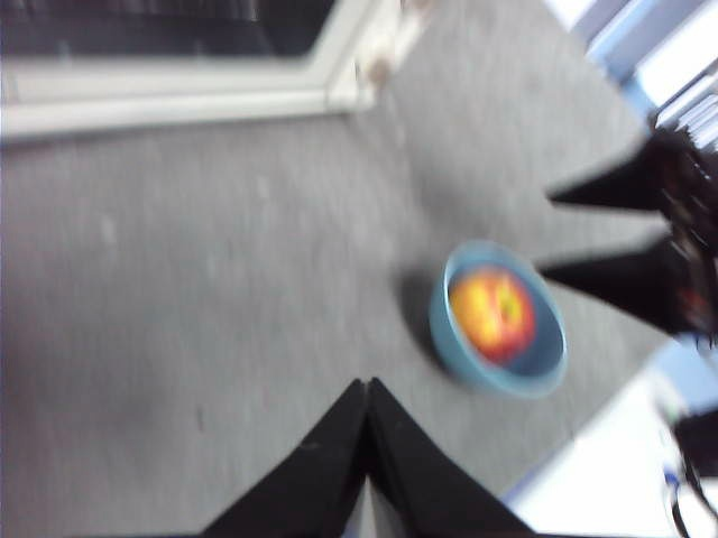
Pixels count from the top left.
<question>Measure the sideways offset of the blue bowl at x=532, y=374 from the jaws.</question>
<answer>right by 5.1 inches</answer>
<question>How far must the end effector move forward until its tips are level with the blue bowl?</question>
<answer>about 9.7 inches</answer>
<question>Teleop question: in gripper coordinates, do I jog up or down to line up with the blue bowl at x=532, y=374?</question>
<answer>down</answer>
